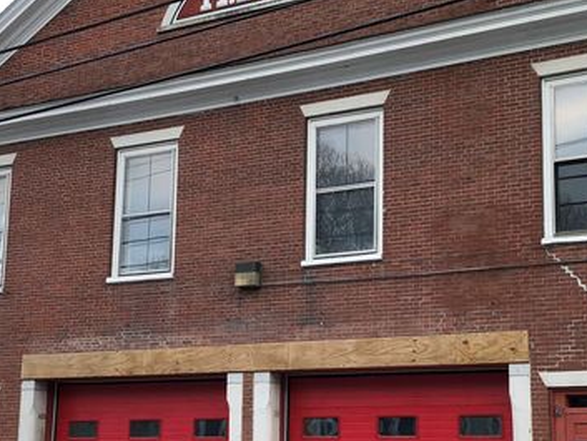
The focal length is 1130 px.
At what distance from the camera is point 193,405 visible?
1666 cm

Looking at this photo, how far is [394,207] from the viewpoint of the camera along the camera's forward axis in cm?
1510

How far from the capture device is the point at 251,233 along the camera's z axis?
16206 millimetres

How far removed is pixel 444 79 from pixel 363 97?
1.21 m

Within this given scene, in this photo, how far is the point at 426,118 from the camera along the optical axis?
15088 mm

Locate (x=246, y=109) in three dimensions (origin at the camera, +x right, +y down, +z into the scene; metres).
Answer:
(-0.69, -1.65, 16.70)

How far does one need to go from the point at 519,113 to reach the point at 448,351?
316 cm

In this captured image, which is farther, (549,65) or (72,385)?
(72,385)

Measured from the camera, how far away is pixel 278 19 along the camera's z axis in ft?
54.4

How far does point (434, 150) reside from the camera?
14938 millimetres

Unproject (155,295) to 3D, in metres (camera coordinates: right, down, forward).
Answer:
(-2.06, 1.12, 16.90)

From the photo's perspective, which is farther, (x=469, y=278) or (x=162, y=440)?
(x=162, y=440)

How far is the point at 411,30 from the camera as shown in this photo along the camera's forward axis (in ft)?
49.2

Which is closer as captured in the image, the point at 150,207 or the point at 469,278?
the point at 469,278

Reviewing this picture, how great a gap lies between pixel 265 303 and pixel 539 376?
4.11m

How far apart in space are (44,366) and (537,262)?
800 cm

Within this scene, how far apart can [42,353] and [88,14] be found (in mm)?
5586

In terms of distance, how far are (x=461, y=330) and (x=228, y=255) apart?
379 cm

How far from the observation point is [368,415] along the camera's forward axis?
15291 mm

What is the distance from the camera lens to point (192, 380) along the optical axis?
54.9 ft

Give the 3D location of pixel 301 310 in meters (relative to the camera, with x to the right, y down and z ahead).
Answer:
(0.11, 1.23, 15.57)
